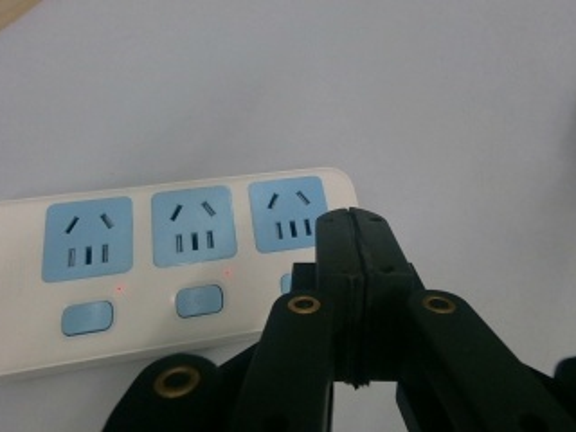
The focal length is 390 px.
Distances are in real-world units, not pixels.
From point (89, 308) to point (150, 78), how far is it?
5.69 inches

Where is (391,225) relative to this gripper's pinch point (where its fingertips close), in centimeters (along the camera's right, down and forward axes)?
(4.0, -0.2, 9.8)

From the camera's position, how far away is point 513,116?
0.245 m

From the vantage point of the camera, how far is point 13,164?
21.1 centimetres

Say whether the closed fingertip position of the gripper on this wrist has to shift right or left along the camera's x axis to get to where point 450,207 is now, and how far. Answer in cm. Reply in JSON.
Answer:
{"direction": "right", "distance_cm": 7.6}

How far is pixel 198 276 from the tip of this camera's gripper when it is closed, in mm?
75

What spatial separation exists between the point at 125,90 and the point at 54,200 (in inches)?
3.59

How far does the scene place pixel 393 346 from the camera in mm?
76

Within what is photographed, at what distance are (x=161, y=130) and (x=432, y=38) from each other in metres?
0.194

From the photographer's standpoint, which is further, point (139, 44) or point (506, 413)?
point (139, 44)

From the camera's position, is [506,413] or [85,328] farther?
[85,328]

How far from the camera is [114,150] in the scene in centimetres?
21.8

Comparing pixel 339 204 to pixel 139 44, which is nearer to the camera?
pixel 339 204

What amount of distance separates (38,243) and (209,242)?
67 millimetres

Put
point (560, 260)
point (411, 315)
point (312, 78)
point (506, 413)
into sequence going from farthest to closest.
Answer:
point (312, 78), point (560, 260), point (411, 315), point (506, 413)

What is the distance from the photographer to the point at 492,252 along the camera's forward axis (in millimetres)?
208

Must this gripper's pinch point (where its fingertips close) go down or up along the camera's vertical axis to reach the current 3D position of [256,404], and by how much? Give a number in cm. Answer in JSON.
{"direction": "down", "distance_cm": 1.6}

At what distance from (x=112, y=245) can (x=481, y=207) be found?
0.191 m

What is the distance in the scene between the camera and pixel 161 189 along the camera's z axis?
0.176 meters

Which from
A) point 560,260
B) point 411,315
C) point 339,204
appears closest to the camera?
point 411,315

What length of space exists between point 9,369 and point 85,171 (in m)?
0.103

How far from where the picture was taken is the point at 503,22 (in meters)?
0.278

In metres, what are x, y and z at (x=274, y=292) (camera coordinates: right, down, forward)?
(-0.005, 0.032, 0.162)

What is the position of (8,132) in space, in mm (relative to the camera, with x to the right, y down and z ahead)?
(-150, -45, 218)

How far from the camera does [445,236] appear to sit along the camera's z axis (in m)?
0.210

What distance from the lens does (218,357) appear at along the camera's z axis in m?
0.177

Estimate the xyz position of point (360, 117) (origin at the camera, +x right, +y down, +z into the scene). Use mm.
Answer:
(45, -60, 237)
